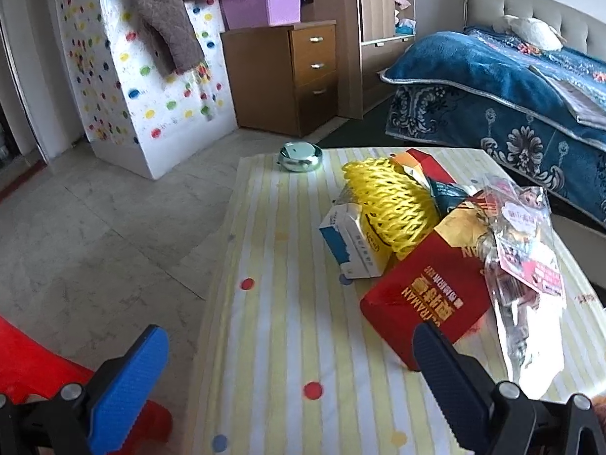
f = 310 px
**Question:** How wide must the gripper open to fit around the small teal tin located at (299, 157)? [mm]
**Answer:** 68mm or so.

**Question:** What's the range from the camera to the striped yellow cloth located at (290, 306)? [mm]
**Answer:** It's roughly 275mm from the lens.

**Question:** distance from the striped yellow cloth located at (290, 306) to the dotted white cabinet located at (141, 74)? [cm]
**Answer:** Approximately 127.9cm.

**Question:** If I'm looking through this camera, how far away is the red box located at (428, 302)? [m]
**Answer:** About 0.215m.

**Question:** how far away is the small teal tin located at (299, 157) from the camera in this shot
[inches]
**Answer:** It's roughly 17.1in from the lens.

